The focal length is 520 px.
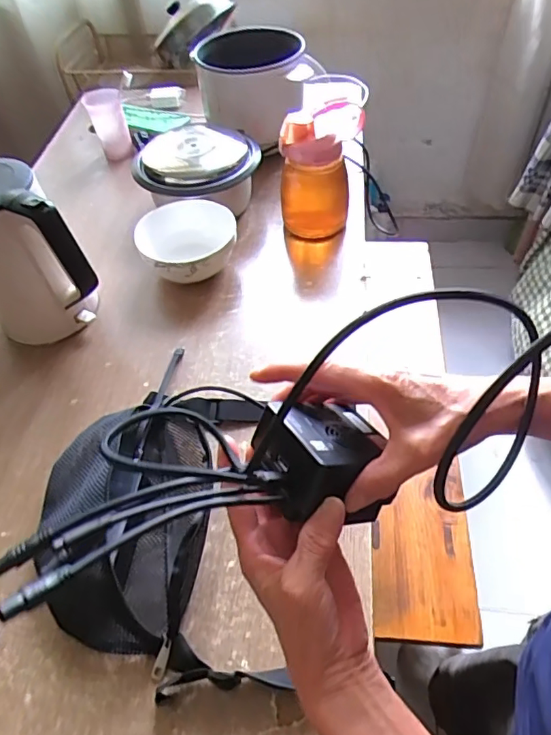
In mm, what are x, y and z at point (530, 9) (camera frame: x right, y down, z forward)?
(640, -900, 1308)

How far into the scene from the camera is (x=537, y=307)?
1.416 meters

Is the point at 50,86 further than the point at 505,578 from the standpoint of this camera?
Yes

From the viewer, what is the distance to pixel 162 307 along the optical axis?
806mm

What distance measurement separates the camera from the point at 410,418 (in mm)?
308

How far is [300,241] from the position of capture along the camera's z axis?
883 mm

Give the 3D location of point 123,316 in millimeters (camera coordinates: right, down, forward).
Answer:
(-231, -78, 791)

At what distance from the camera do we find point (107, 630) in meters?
0.503

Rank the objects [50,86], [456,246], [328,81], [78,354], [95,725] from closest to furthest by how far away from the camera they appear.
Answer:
[95,725]
[78,354]
[328,81]
[50,86]
[456,246]

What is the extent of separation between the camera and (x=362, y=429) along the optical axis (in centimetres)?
36.2

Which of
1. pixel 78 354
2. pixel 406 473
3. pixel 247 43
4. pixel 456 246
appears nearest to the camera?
pixel 406 473

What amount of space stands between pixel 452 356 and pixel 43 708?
139.0 cm

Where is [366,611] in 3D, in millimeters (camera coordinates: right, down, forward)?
(94, 250, 534)

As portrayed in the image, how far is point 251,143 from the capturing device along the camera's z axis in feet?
2.934

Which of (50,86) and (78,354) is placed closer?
(78,354)

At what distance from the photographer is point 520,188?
4.538ft

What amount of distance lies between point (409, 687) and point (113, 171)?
4.178 ft

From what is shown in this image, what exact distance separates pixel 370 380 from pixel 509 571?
3.709 ft

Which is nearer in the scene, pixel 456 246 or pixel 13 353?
pixel 13 353

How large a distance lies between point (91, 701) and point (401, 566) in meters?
0.551

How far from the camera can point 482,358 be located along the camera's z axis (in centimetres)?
159.7

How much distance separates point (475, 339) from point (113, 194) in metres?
1.113

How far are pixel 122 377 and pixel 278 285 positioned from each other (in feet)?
1.707
